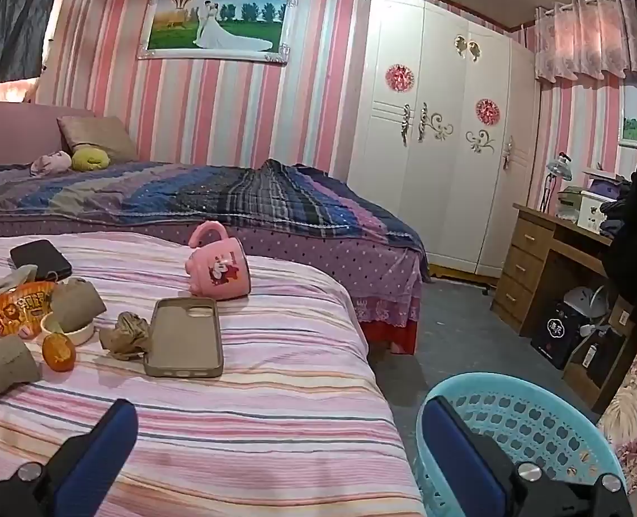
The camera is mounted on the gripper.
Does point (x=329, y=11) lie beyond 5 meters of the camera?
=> No.
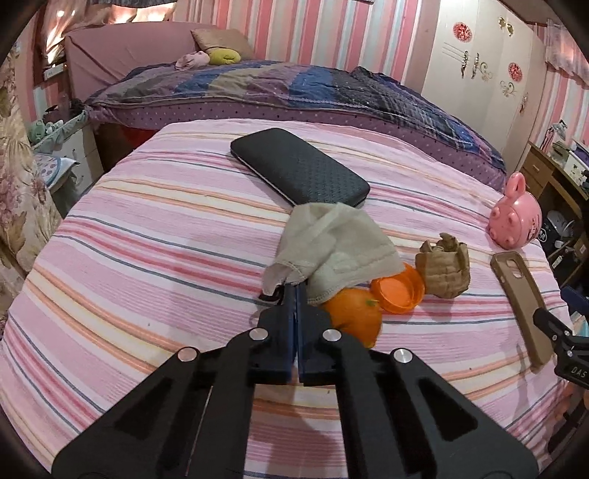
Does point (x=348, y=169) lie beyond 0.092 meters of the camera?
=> Yes.
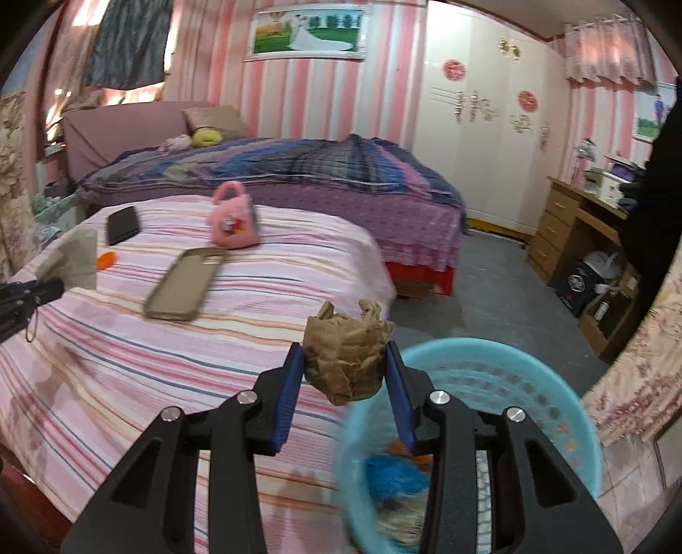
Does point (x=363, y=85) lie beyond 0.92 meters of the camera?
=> Yes.
